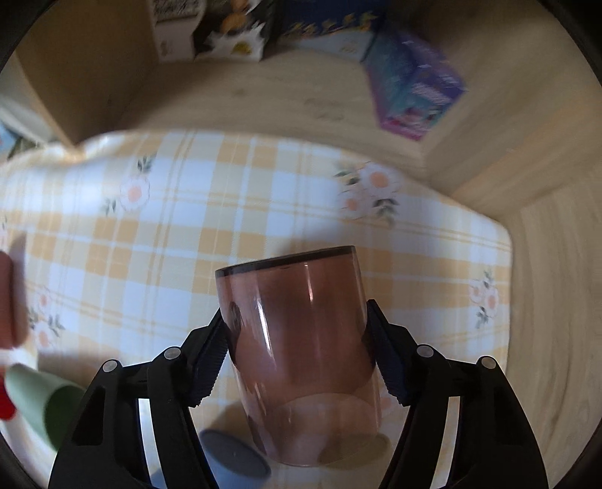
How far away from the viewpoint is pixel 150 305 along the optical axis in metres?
0.137

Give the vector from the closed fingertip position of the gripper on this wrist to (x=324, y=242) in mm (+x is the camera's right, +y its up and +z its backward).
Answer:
(19, 42, -42)

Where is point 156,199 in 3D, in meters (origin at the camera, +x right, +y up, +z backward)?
(-0.109, 0.039, -0.154)

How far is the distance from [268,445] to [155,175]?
19.8 centimetres

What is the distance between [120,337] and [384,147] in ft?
1.045

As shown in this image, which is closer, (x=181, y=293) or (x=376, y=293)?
(x=181, y=293)

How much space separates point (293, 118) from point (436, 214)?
182 mm

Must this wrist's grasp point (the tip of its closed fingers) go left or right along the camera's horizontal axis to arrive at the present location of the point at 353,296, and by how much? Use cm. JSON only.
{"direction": "right", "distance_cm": 2.2}

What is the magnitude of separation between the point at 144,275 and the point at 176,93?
23.4 cm

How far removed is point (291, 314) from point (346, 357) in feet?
0.093

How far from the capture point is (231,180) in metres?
0.170

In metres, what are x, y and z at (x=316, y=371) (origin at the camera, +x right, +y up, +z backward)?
(0.008, -0.046, -0.079)

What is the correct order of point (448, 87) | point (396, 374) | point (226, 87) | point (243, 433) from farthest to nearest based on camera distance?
1. point (226, 87)
2. point (448, 87)
3. point (243, 433)
4. point (396, 374)

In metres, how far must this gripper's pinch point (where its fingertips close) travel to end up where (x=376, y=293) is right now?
0.072

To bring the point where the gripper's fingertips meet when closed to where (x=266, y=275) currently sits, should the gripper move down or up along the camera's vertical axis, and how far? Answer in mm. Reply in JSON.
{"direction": "up", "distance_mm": 27}

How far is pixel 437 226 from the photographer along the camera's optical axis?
0.192m

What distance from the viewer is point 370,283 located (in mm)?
170

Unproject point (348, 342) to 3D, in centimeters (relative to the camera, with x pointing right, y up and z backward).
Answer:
(2.0, -3.6, -8.4)

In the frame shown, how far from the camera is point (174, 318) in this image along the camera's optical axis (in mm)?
139

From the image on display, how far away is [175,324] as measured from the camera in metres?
0.138

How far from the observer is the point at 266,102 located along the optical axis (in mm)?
230

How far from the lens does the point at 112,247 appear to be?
0.140 metres

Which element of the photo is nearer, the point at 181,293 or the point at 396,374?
the point at 396,374

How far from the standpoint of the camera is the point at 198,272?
15.0 cm

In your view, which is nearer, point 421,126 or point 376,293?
point 376,293

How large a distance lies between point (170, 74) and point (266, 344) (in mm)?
362

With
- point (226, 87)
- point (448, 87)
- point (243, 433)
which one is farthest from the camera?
point (226, 87)
